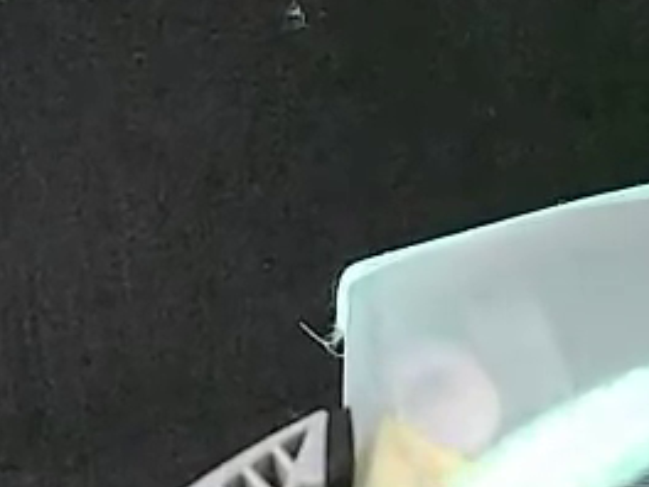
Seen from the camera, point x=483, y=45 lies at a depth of 26.5cm.
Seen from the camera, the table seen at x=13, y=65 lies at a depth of 28.0cm.
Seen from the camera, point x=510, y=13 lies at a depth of 26.6cm.
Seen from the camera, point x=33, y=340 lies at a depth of 26.5cm.
